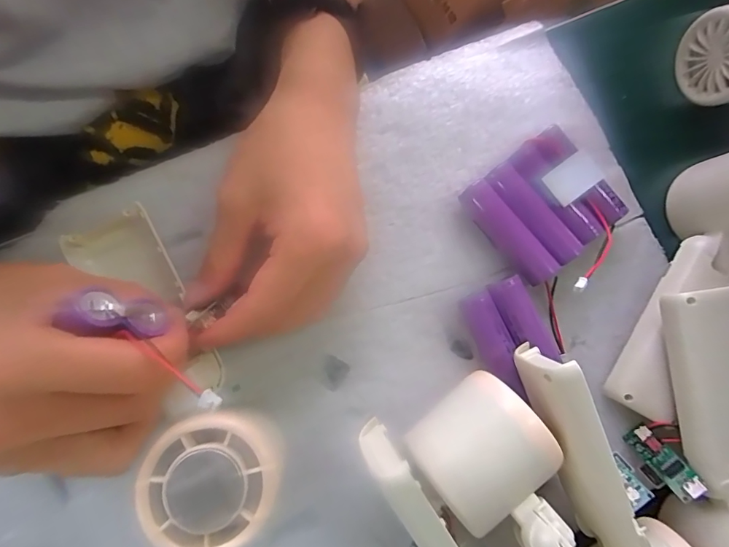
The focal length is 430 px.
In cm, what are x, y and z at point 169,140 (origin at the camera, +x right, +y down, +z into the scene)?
(-13.9, -9.5, 30.7)

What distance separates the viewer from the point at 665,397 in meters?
0.227

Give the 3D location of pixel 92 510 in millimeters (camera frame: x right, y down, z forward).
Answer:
(-137, 119, 216)

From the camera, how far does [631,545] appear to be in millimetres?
190

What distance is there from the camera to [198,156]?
0.240m

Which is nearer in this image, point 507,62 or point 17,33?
point 17,33

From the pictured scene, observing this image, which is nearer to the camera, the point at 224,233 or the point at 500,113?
the point at 224,233

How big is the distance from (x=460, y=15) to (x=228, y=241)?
28.12 inches

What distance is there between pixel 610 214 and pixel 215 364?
225mm

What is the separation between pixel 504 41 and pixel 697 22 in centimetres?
11.6

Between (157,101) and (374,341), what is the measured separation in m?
0.224

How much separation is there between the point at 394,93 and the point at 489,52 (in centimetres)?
7.1

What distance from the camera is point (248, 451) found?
0.584 feet

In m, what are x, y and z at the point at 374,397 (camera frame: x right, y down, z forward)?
(0.005, 0.068, 0.237)

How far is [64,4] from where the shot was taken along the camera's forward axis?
0.733 ft

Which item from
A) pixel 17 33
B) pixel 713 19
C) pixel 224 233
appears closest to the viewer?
pixel 224 233

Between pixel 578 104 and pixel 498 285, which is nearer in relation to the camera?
pixel 498 285

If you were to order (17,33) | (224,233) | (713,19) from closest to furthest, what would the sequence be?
1. (224,233)
2. (17,33)
3. (713,19)

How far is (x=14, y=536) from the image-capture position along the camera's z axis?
0.206 meters

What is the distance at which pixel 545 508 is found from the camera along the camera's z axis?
0.187 m

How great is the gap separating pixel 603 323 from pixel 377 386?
138 millimetres

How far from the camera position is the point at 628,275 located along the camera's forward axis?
0.844ft

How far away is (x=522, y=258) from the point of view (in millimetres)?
238
